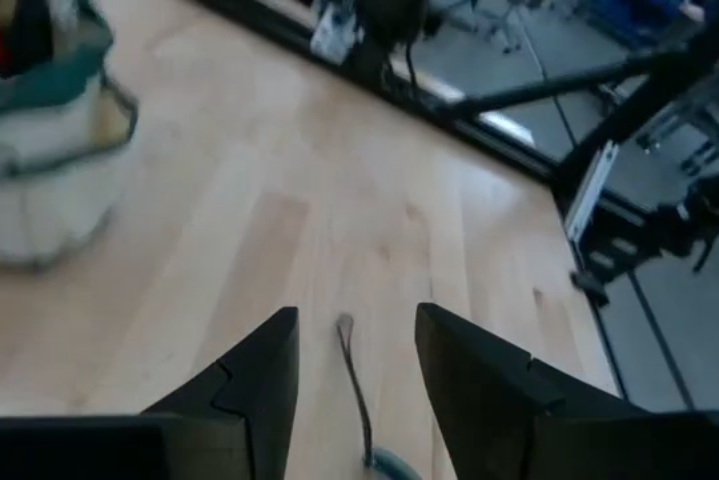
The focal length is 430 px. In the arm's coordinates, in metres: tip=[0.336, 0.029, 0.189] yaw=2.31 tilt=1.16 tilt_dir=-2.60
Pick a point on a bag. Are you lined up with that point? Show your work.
Bag: pixel (4, 147)
Going straight down, the gripper lands: below the picture
Error right in the picture ≈ -0.131 m
Error up in the picture ≈ 0.103 m
Picture right, in the arm's axes = (cos(yaw), sin(yaw)) = (cos(2.31), sin(2.31)) = (-0.674, 0.739)
Picture up, in the arm's axes = (-sin(yaw), cos(yaw)) = (-0.739, -0.674)
Move = error right × picture right + error up × picture up = -0.131 × (-0.674, 0.739) + 0.103 × (-0.739, -0.674) = (0.012, -0.166) m
Goal = tip + move = (0.336, 0.029) + (0.012, -0.166) = (0.348, -0.137) m
Length of the move = √(0.012² + (-0.166)²) = 0.166 m
Lined up (within 0.02 m)? 0.166 ≥ 0.02, so no
